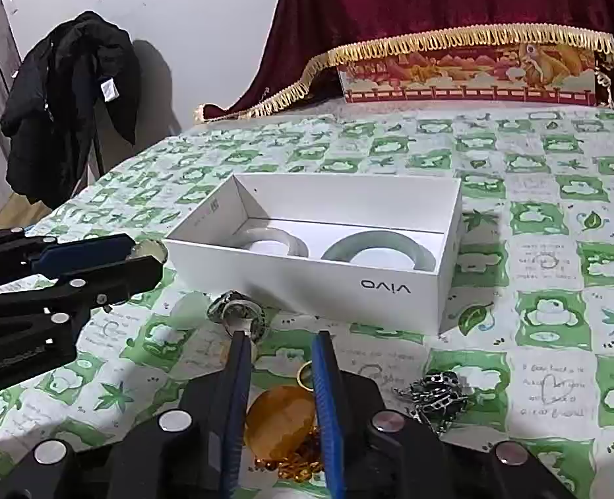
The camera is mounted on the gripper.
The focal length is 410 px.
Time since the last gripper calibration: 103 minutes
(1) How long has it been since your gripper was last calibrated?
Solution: 103 minutes
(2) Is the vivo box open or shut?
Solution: The box is open at the top.
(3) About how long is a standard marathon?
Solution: A standard marathon is about 42.2 kilometres long.
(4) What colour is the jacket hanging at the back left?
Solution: The jacket is black.
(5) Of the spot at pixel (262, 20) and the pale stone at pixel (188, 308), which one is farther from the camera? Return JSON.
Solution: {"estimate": "spot at pixel (262, 20)"}
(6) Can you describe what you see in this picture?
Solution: I see robot grippers over a table with a patterned green and white cover, where an open box holding two bangles sits near an orange pendant-like piece, a ring and some chain jewellery.
